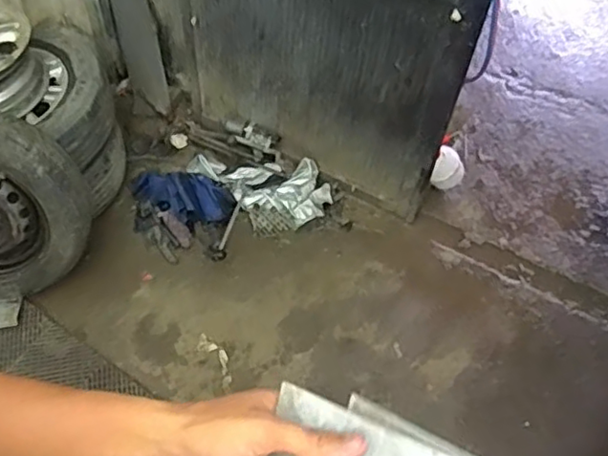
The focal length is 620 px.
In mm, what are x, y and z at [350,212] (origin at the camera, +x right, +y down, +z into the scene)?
(136, -48, 1935)

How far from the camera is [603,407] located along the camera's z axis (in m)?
1.653

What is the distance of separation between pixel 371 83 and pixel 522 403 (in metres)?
0.906

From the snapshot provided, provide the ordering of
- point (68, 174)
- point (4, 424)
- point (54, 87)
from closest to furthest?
point (4, 424), point (68, 174), point (54, 87)

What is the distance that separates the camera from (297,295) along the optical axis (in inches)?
71.16

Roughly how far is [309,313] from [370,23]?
2.611 ft

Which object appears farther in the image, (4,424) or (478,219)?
(478,219)

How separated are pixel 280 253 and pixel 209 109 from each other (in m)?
0.560

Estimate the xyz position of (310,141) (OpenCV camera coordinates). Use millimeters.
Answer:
(14, -271, 1943)

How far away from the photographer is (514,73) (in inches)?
91.78

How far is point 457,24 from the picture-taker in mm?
1367

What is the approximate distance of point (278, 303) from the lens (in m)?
1.788

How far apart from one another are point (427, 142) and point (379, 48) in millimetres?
297

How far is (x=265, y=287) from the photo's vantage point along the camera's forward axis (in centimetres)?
181.1

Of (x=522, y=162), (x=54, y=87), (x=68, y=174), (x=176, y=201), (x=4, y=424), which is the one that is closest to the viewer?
(x=4, y=424)

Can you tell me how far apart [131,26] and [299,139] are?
681 mm

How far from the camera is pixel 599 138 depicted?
7.075 ft

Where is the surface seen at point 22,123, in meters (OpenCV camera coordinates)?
(-0.716, -0.265, 1.497)

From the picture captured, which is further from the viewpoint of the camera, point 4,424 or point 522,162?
point 522,162

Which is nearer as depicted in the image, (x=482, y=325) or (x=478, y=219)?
(x=482, y=325)

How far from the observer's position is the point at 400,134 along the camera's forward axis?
1.725m

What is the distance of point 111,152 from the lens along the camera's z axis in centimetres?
183.0

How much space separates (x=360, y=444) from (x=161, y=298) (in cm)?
143.3
